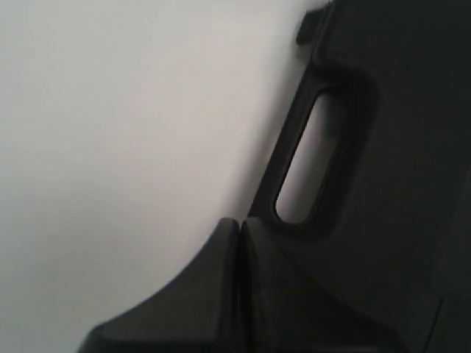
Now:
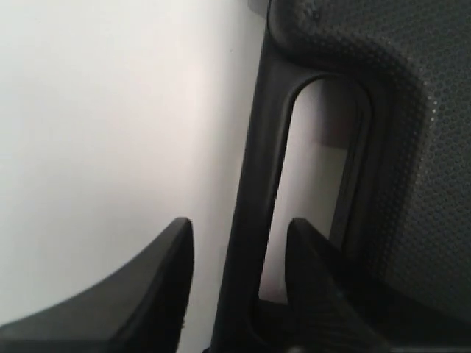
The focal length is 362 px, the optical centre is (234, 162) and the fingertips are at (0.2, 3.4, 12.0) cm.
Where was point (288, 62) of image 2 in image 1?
[316, 77]
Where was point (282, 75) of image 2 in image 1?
[312, 84]
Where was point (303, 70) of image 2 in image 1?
[324, 81]
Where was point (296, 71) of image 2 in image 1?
[319, 82]
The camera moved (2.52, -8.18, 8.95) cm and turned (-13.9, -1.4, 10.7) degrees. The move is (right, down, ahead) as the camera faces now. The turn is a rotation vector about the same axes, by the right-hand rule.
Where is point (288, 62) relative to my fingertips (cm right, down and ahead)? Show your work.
Match in image 1: (316, 77)
Lens distortion: small
With the camera's turn undone = (316, 77) rotated by (13.9, 1.4, -10.7) degrees = (306, -41)
Shift in y = -41 - 62 = -103 px
Pixels from centre = -41 - 162 = -203 px
Depth = (focal length * move down - pixels from centre * move ahead) / shift = (362 * (-8.18) - (-203) * 8.95) / (-103) = (-2961.16 - (-1816.85)) / (-103) = -1144.31 / (-103) = 11.1 cm
Right of the camera = (x - centre x) * depth / focal length = (288 - 234) * 11.1 / 362 = 1.7 cm
Down from the camera = (y - centre y) * depth / focal length = (62 - 162) * 11.1 / 362 = -3.1 cm
Offset = (right, down, depth) - fingertips = (1.7, -3.1, 11.1) - (0.2, 3.4, 12.0) = (1.5, -6.5, -0.9) cm
Would the fingertips close on that exact spot? no
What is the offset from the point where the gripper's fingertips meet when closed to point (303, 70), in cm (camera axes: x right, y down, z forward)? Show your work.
Match in image 1: (324, 81)
Lens distortion: small
With the camera's turn undone = (324, 81) rotated by (13.9, 1.4, -10.7) degrees = (316, -38)
Shift in y = -38 - 70 = -108 px
Pixels from centre = -38 - 162 = -200 px
Depth = (focal length * move down - pixels from centre * move ahead) / shift = (362 * (-8.18) - (-200) * 8.95) / (-108) = (-2961.16 - (-1790)) / (-108) = -1171.16 / (-108) = 10.8 cm
Right of the camera = (x - centre x) * depth / focal length = (303 - 234) * 10.8 / 362 = 2.1 cm
Down from the camera = (y - centre y) * depth / focal length = (70 - 162) * 10.8 / 362 = -2.7 cm
Offset = (right, down, depth) - fingertips = (2.1, -2.7, 10.8) - (0.2, 3.4, 12.0) = (1.9, -6.1, -1.2) cm
Would the fingertips close on that exact spot? no
